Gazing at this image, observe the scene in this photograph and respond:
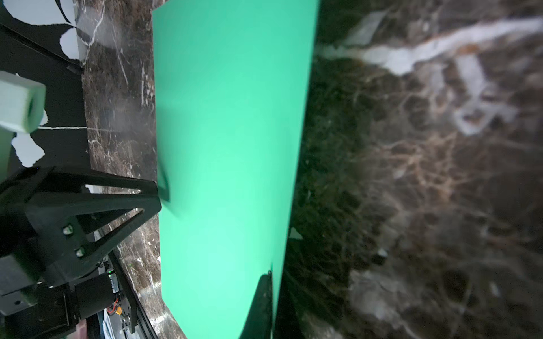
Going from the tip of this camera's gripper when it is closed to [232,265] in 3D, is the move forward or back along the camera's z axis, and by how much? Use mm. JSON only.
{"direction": "forward", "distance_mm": 33}

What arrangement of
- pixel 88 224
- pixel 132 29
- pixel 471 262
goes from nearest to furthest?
pixel 471 262 < pixel 88 224 < pixel 132 29

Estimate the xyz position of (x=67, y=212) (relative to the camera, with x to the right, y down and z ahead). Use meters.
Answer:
(-0.132, 0.024, 0.125)

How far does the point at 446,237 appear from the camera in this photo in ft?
0.194

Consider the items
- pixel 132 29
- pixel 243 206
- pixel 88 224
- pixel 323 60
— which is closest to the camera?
pixel 323 60

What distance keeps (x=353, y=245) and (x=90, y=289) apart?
0.475 metres

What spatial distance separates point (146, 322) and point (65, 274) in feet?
0.768

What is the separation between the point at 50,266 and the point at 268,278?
0.150 meters

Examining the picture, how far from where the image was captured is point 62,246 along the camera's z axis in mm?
127

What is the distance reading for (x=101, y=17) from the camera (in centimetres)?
28.2

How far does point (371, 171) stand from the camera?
71mm

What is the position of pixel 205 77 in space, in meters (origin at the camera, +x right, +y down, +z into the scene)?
(-0.040, -0.058, 0.123)

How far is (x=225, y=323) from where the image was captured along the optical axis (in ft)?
0.473

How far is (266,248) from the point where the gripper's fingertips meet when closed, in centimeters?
1.7

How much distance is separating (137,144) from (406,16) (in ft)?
0.900

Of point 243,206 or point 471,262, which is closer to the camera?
point 471,262

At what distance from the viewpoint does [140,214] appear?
0.532ft

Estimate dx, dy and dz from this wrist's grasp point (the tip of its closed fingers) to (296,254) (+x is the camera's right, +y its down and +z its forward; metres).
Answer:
(0.014, -0.012, 0.001)

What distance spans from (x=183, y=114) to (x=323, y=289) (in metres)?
0.145

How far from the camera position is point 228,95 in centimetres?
11.0

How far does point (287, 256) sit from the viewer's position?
3.95 inches

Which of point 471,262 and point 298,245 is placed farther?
point 298,245

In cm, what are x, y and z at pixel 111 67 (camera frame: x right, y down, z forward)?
(-22.5, -14.3, 27.5)

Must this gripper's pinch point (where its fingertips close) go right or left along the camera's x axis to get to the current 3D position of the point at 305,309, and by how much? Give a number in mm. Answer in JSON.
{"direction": "right", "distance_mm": 18}

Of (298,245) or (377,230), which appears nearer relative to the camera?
(377,230)

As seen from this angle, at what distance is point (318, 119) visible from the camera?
82mm

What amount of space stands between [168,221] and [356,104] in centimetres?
19.5
